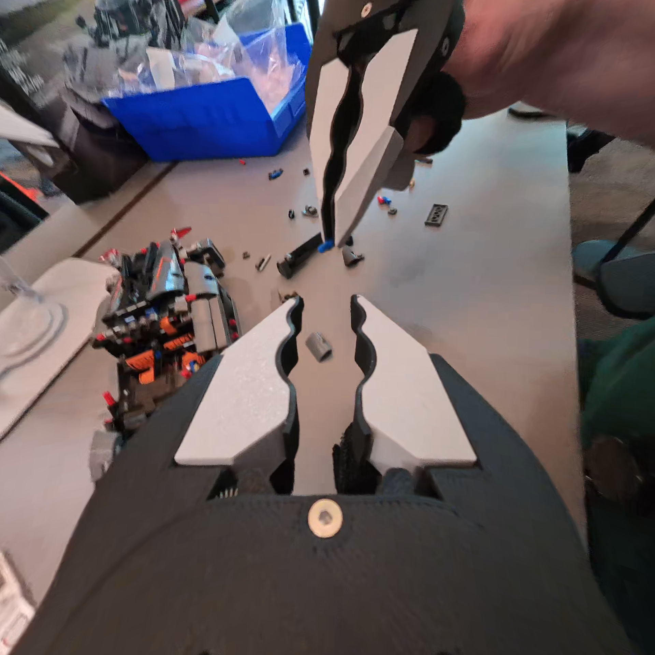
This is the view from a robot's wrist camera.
The picture puts point (x=79, y=295) at a depth of thirty-four centimetres.
Between point (x=407, y=86) and point (x=259, y=171), the object deeper in the scene is point (x=259, y=171).
Of point (x=303, y=453) and point (x=141, y=469), the camera is closer to point (x=141, y=469).
The straight-line distance between point (x=141, y=469) and point (x=259, y=171) is forty-six centimetres.
Point (x=329, y=57) appears at a camera distance of sixteen centimetres.
